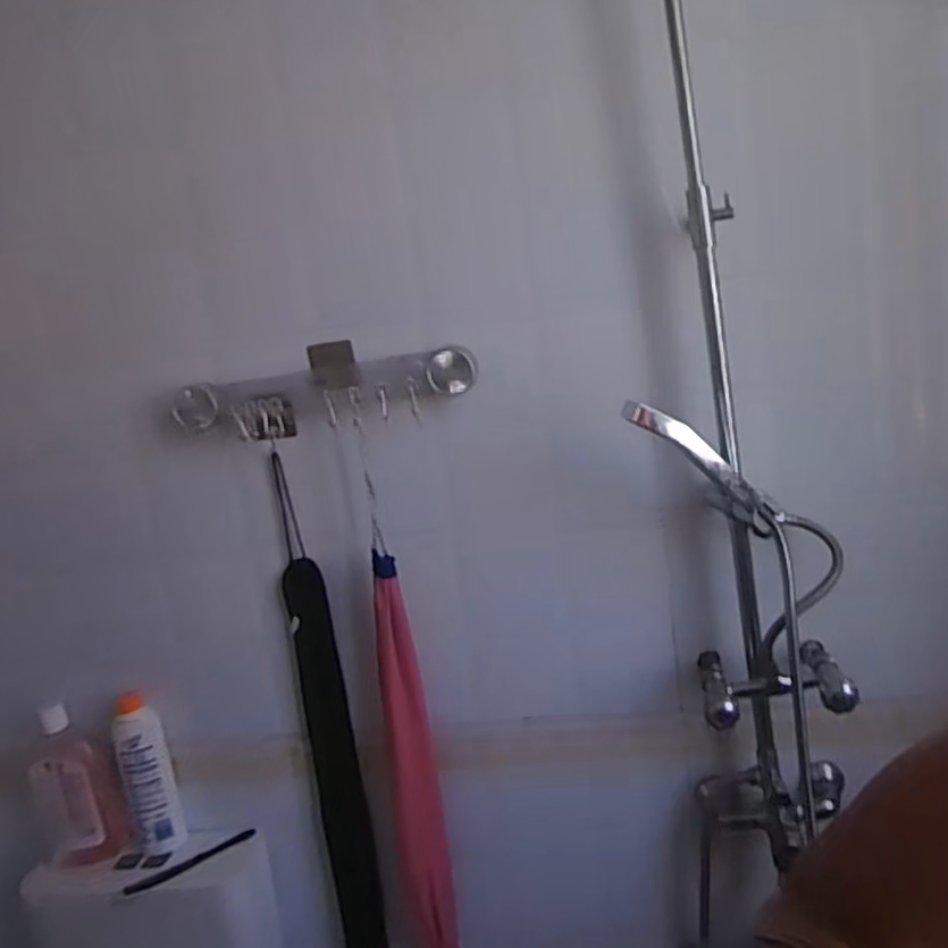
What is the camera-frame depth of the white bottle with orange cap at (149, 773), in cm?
110.5
